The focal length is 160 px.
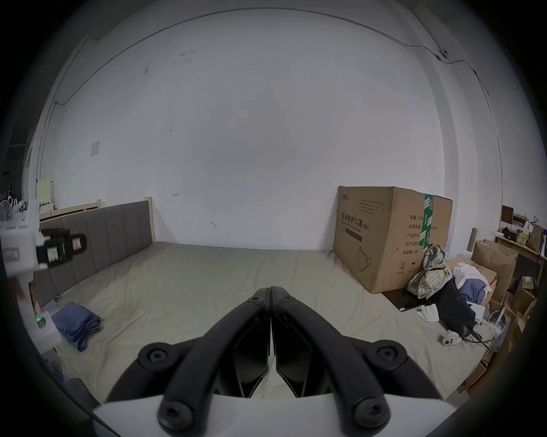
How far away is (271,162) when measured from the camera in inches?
42.95

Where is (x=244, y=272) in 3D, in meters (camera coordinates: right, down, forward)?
(-0.155, 0.283, 0.818)

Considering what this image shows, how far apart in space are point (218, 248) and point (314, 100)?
133.9 cm

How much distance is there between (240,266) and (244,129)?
0.932 meters

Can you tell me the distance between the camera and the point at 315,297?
62.0 centimetres

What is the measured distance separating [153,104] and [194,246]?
134.8 cm

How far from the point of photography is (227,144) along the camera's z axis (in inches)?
41.82

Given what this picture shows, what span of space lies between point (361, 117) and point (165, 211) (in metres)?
1.769

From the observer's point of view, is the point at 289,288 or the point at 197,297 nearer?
the point at 197,297

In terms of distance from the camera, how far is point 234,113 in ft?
3.333

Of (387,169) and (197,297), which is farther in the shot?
(387,169)

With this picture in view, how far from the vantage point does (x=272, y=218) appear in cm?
116.1

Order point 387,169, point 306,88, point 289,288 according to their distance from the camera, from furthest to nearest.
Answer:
point 387,169
point 306,88
point 289,288

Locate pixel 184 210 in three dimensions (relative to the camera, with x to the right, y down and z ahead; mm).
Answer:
(-691, -67, 1143)

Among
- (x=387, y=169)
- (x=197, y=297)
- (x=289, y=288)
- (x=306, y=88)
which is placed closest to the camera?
(x=197, y=297)

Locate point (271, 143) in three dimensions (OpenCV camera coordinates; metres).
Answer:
(-0.017, -0.534, 1.063)

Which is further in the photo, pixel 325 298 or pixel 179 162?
pixel 179 162

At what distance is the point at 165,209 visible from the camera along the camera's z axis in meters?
1.138

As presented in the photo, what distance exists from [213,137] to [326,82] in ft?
3.292

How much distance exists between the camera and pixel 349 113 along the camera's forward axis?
1002 mm

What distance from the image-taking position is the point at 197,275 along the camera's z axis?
0.740 metres

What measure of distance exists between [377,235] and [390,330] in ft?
1.357

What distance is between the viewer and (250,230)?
3.858 ft
